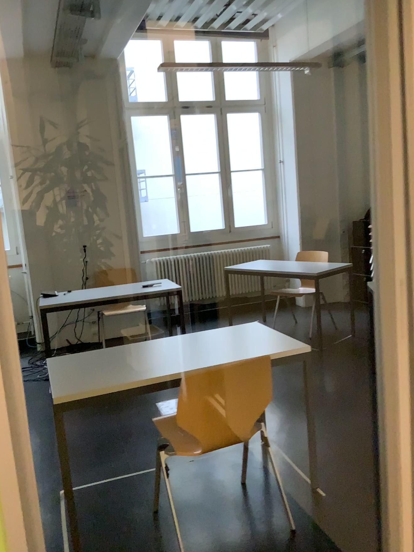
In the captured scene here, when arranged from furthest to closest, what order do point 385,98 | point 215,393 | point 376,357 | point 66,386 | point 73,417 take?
point 73,417 > point 66,386 > point 215,393 > point 376,357 > point 385,98

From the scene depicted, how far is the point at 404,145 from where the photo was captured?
135 cm

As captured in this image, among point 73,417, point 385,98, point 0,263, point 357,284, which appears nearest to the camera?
point 0,263

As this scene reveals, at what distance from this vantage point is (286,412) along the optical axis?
229 cm

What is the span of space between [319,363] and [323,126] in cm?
90

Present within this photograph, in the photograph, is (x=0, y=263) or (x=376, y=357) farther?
(x=376, y=357)

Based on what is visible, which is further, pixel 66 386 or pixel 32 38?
pixel 32 38

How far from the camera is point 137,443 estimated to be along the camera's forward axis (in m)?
3.07

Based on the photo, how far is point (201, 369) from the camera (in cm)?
198

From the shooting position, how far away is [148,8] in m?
3.74

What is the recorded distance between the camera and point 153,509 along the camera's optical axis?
2.43 meters

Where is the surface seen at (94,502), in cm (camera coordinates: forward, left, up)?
(250, 56, -112)

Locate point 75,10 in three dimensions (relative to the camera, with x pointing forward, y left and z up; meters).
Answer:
(3.78, 1.00, 2.01)

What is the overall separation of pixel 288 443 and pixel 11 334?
5.20 ft

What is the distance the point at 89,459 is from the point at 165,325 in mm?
1952

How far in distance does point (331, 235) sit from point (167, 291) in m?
2.81

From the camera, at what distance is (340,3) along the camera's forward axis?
4.99 ft

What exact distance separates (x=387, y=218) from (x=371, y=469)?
33.9 inches

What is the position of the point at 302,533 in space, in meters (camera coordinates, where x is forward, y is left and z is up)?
(2.17, -0.41, -1.10)

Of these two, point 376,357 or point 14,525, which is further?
point 376,357

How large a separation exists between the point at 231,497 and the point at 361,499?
0.87 metres

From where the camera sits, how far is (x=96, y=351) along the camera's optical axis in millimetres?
2558

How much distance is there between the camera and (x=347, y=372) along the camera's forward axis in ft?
5.83
